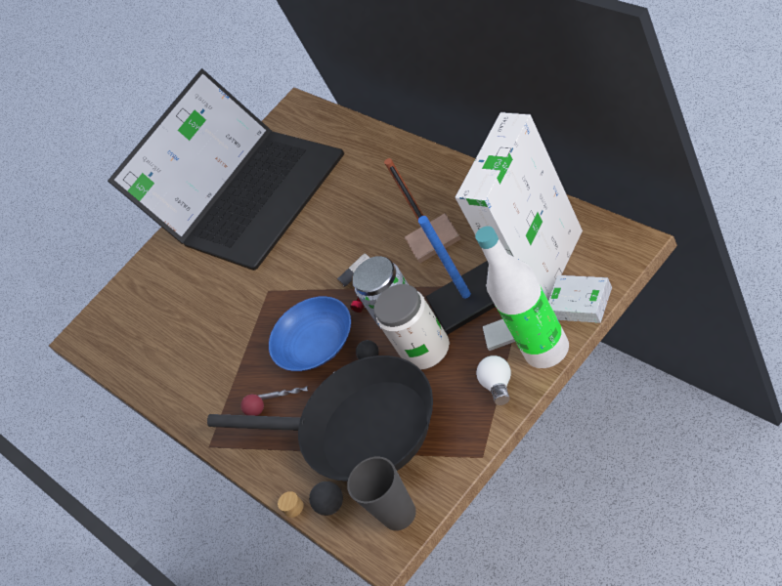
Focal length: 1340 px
Question: How far away does the tile at x=498, y=335 sit from the point where this was shot in cm?
Answer: 223

Question: Give me the direct distance from the bulb at x=495, y=378 to pixel x=626, y=163. Answer in cm.
Answer: 46

Question: Could you check if the box at x=521, y=198 is closer to the camera than 120cm? True or false?
Answer: false

Question: Which of the bottle at x=522, y=304 and pixel x=408, y=207 is the camera farther from?
Answer: pixel x=408, y=207

Question: Relative to the camera, is pixel x=723, y=230 nearer than pixel x=482, y=173? True or false?
Answer: false

Question: Measure the straight-line distance from the tile at x=498, y=335 to the box at x=521, y=198. Answer in cm.
Answer: 25

